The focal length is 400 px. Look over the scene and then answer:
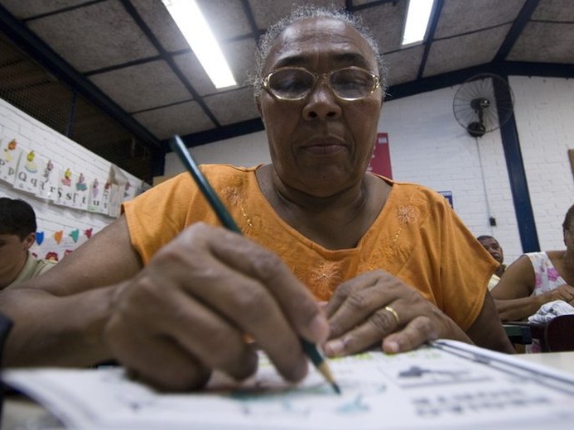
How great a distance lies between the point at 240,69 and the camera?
394 centimetres

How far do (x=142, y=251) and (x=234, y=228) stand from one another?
55 cm

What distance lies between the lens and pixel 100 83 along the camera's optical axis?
3.78 meters

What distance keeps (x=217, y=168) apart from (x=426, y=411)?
0.91 metres

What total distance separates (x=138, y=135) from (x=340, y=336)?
4670mm

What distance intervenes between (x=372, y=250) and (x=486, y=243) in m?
3.43

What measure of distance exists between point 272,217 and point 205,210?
6.6 inches

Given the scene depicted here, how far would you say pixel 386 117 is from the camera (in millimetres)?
5077

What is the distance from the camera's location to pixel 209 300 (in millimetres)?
337

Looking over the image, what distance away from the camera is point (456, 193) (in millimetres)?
4686

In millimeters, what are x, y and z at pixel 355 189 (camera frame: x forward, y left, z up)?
(1065, -186, 69)

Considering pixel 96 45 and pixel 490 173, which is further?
pixel 490 173

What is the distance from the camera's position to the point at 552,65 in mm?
4870

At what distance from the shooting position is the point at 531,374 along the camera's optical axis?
369 mm

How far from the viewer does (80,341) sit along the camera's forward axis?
19.1 inches

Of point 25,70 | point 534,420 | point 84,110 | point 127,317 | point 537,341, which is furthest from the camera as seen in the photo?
point 84,110

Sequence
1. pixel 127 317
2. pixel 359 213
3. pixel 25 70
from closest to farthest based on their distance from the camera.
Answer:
pixel 127 317, pixel 359 213, pixel 25 70

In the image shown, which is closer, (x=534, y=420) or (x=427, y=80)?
(x=534, y=420)

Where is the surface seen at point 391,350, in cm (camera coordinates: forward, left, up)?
(54, -14, -19)

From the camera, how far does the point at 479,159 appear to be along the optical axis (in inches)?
186

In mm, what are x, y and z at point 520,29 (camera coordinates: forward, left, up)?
(4273, -2564, 2042)

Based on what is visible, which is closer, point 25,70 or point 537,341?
point 537,341

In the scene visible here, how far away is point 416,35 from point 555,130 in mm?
2221
